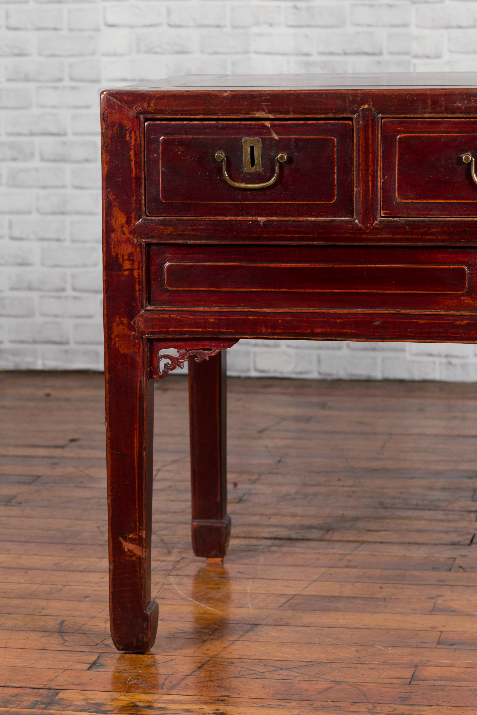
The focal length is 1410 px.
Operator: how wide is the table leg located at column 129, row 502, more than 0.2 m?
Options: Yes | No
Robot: No
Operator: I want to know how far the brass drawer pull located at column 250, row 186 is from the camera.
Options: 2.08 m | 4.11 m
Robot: 2.08 m
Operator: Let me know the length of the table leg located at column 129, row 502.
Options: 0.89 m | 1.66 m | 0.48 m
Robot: 0.48 m
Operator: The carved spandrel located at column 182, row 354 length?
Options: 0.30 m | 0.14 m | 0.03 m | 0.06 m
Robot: 0.14 m
